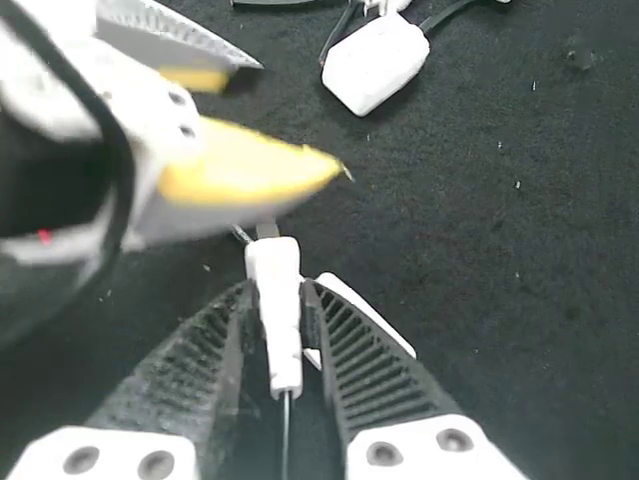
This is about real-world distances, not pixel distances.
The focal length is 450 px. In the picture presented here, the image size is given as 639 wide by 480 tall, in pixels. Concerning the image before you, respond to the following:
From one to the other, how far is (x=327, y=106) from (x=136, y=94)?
144 mm

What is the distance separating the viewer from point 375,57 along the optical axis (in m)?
0.212

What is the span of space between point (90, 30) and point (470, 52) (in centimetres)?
19.8

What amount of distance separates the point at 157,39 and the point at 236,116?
94 mm

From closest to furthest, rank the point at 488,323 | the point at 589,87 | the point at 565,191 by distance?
the point at 488,323 < the point at 565,191 < the point at 589,87

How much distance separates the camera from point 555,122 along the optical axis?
23.2 cm

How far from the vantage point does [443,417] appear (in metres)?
0.080

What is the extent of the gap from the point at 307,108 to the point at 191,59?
95 mm

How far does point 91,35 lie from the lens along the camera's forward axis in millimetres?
113

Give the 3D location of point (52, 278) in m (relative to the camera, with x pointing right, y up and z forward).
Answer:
(-0.104, -0.018, 0.181)

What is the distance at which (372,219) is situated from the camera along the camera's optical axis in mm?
207

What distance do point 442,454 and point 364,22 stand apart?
8.94 inches

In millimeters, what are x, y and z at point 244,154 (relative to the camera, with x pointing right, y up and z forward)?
(-17, 19, 111)

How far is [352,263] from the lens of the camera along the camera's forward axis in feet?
0.654

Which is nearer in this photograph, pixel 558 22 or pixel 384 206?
pixel 384 206

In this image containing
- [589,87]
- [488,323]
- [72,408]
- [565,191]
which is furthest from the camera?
[589,87]

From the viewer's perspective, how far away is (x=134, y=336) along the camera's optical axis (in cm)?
18.4

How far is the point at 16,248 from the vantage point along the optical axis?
0.322 feet

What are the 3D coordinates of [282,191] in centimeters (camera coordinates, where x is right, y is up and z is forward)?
(-0.8, 1.1, 11.6)

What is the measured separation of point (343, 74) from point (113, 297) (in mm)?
141

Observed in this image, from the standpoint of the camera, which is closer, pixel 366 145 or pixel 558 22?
pixel 366 145

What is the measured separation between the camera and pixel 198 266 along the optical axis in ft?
0.638

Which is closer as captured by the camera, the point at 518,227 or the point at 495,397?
the point at 495,397
